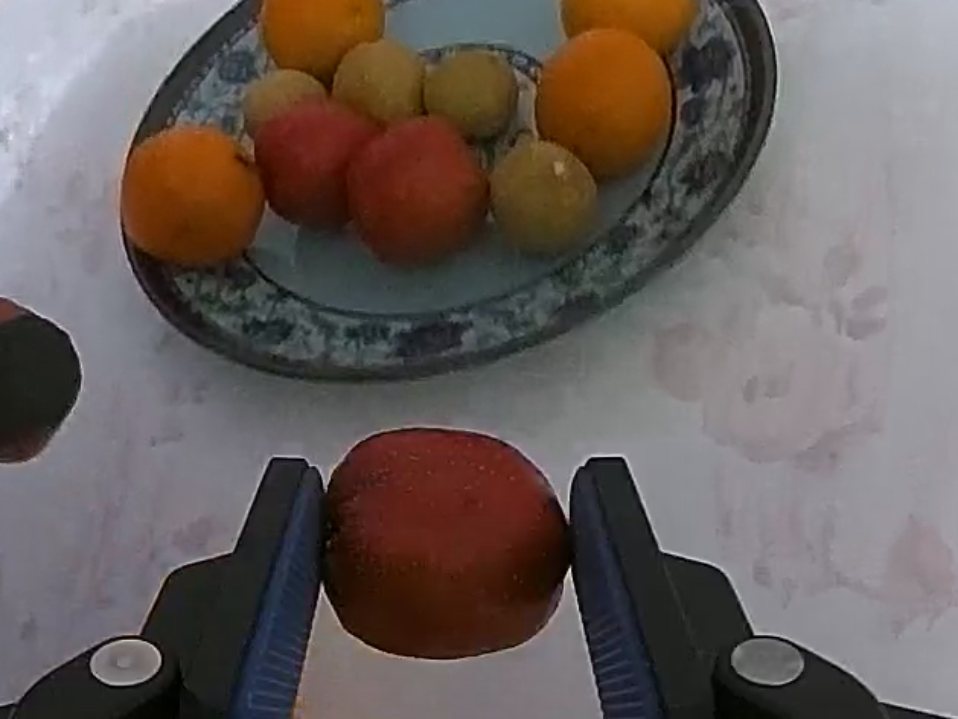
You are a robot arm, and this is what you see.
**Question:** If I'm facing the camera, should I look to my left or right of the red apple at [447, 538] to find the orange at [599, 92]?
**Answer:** Left

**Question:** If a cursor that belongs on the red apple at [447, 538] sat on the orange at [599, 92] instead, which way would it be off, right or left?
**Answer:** Right

